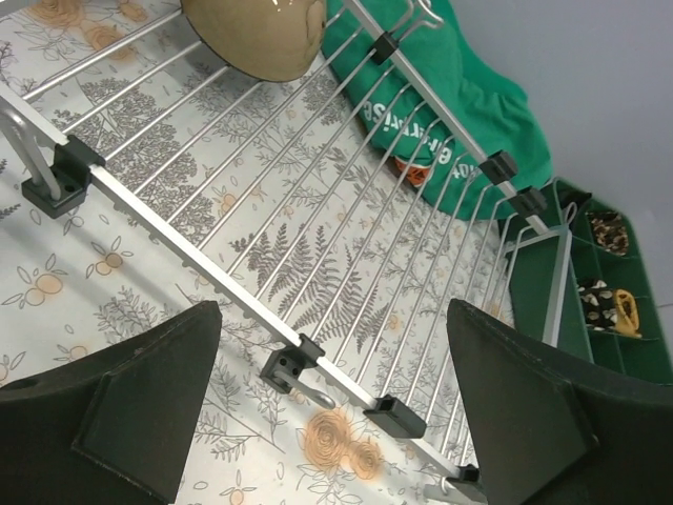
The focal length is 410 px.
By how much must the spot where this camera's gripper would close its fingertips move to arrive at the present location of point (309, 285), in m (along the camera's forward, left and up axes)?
(0.191, 0.021, -0.004)

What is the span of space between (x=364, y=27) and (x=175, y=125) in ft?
0.69

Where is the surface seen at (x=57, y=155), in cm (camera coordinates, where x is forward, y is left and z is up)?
(19.6, 13.4, 4.9)

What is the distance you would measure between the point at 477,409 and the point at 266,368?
154 mm

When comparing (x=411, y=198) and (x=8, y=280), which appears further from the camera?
(x=411, y=198)

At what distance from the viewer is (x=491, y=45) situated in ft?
1.77

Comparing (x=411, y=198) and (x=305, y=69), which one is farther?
(x=411, y=198)

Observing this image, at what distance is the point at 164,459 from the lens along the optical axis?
0.10m

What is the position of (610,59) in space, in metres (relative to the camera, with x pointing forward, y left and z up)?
(0.492, -0.330, 0.238)

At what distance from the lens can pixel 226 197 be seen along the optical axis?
12.53 inches

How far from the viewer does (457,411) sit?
1.311 feet

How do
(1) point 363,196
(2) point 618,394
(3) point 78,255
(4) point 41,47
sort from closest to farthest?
1. (2) point 618,394
2. (3) point 78,255
3. (4) point 41,47
4. (1) point 363,196

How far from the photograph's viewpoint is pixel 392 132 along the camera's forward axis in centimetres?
39.9

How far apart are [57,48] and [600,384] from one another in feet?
1.15

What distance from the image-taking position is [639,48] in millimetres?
473

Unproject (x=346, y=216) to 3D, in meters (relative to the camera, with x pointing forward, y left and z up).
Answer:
(0.385, -0.009, 0.038)

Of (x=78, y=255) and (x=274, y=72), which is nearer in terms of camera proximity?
(x=78, y=255)

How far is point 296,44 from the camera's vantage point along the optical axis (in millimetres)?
293

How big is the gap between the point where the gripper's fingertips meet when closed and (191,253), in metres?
0.10

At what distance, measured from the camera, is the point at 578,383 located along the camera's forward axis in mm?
74

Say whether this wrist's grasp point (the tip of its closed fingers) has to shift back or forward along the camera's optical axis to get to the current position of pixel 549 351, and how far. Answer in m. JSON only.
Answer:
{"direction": "back", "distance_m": 0.054}

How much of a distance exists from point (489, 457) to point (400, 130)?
339 millimetres

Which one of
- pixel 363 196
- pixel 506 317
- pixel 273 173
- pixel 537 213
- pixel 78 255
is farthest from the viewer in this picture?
pixel 506 317

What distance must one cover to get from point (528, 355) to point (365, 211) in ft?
1.04

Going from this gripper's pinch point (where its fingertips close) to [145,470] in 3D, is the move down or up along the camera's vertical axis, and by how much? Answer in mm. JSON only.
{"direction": "down", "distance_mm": 29}

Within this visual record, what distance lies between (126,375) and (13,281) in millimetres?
195

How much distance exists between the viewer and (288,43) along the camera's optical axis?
0.950ft
